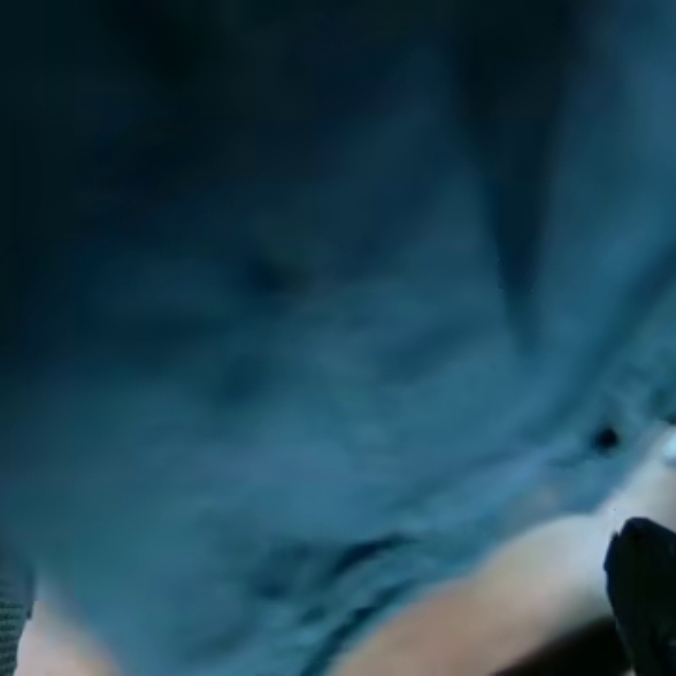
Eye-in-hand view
[request] Robot, how far forward along the tool axis is the navy cloth at (288, 271) from your fingertips?
[reply] 0.02m
[request] What would it take, sideways and vertically, for the arm to point at the navy cloth at (288, 271)?
[reply] left by 0.00m / up by 0.04m
